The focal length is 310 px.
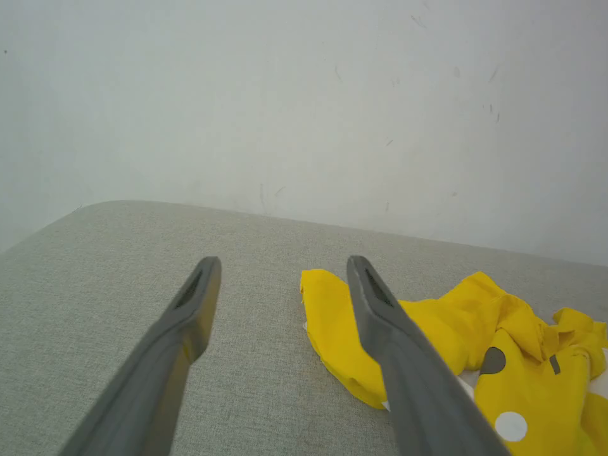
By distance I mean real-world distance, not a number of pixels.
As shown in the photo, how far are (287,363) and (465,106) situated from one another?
0.536 metres

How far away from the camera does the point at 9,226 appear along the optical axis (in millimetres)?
762

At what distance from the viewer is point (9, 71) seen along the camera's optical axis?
22.89 inches

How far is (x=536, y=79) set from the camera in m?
0.526

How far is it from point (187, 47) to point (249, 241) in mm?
388

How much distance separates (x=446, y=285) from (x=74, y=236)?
473mm

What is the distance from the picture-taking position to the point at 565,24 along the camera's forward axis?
48.5 centimetres

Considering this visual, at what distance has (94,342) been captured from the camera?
249 millimetres

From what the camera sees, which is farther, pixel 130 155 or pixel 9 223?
pixel 9 223

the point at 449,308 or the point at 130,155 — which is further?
the point at 130,155

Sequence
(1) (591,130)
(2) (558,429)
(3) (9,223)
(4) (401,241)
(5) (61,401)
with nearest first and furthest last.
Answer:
(2) (558,429) < (5) (61,401) < (4) (401,241) < (1) (591,130) < (3) (9,223)

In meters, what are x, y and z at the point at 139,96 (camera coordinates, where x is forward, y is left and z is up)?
(0.589, 0.319, 0.255)

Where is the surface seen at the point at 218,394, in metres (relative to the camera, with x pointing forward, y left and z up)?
(0.224, 0.061, -0.119)

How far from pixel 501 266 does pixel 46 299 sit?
1.784 ft

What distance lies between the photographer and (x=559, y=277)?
438 millimetres

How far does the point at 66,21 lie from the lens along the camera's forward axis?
53.4cm

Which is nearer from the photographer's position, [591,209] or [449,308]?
[449,308]

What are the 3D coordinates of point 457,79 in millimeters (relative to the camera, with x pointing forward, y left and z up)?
(536, -264, 256)

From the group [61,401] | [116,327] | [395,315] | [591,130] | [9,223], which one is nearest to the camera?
[395,315]

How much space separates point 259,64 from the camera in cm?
54.9

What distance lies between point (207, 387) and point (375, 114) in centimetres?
51.6

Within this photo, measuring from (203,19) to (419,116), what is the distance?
0.417 m

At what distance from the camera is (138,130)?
621 millimetres
